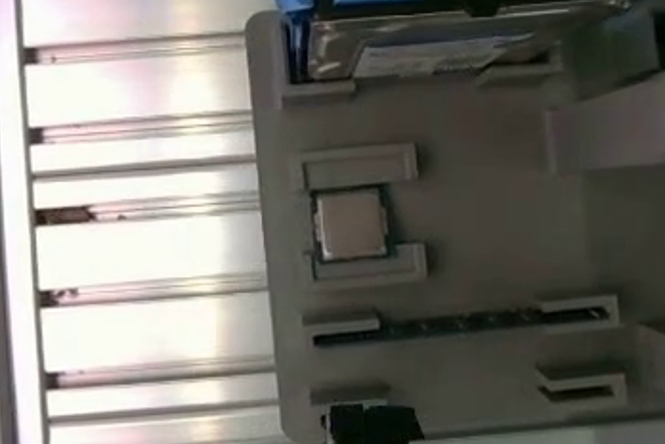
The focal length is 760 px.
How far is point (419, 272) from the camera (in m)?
0.36
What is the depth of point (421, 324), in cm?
35.7
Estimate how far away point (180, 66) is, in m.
0.38
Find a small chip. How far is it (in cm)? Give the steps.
Position in the image: (350, 217)
Edges: (316, 227), (386, 221)
Span in pixels = √((386 − 316)² + (227 − 221)²) = 70 px
Real span ≈ 3.3 cm
Distance from the camera = focal length × real span ÷ span in pixels = 760 × 3.3 ÷ 70 = 35.8 cm
